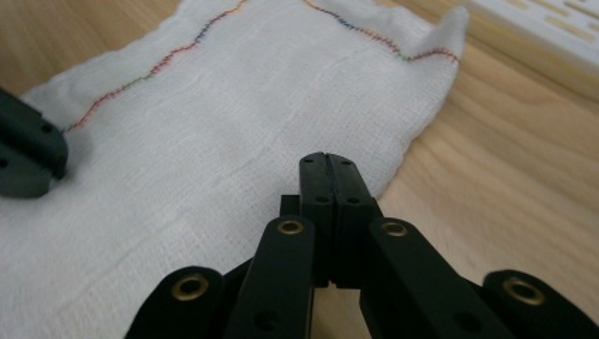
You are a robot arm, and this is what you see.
The camera depth at the spot at x=517, y=78 is 14 cm.
Between the spot at x=414, y=163 and the spot at x=98, y=75, the one that comes first in depth is the spot at x=414, y=163.
By my estimate, the spot at x=38, y=185 is 10 cm from the camera.
The camera is separated from the spot at x=247, y=60 by 15 cm.
Of the spot at x=433, y=257 and the spot at x=406, y=132, the one with the larger depth is the spot at x=406, y=132.
The vector from the spot at x=414, y=163 to the spot at x=247, y=60 has a length of 9 cm.
Measured in 3D, the distance from the spot at x=406, y=132 to the spot at x=517, y=78 is 7 cm.
The real-world distance between the spot at x=433, y=257 and the spot at x=38, y=185 is approximately 12 cm.
